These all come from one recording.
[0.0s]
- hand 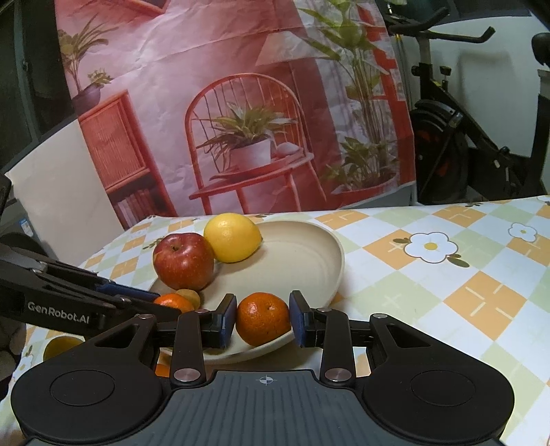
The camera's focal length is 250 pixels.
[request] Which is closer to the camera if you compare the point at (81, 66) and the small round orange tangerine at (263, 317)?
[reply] small round orange tangerine at (263, 317)
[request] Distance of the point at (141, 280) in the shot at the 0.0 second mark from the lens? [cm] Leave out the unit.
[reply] 33.7
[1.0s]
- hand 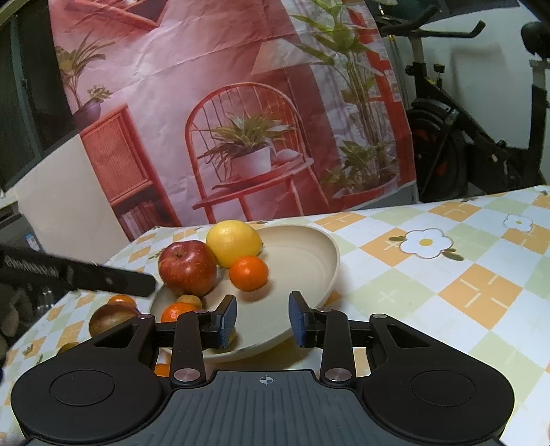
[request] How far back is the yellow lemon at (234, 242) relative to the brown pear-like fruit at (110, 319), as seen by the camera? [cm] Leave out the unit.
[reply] 8.9
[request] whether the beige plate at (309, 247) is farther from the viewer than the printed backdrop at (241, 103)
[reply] no
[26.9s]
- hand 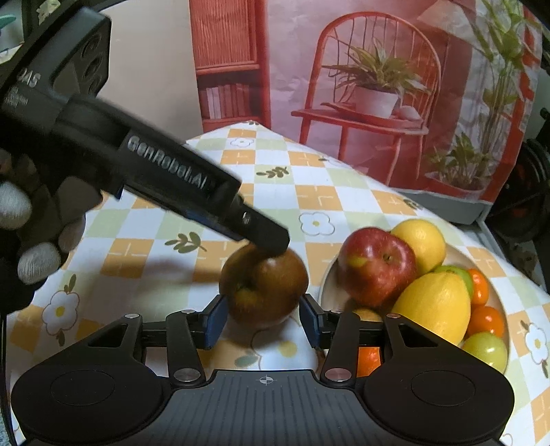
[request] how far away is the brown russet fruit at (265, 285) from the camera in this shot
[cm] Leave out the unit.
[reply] 13.3
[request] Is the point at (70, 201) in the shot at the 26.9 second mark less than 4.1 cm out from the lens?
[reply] no
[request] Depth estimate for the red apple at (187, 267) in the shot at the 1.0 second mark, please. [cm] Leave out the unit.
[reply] 23.9
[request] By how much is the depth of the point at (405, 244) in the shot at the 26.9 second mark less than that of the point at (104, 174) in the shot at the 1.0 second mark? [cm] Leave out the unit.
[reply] 56.1
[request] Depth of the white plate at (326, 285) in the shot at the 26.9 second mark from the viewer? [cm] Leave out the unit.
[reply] 19.6
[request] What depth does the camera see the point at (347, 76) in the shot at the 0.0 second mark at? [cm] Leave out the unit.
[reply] 79.8
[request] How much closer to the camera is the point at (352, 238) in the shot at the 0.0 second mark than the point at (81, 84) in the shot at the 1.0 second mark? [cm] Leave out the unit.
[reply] 31.5
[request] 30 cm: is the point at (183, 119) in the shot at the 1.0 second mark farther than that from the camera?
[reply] yes
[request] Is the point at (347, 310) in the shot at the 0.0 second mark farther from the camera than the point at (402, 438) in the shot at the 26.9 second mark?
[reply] yes
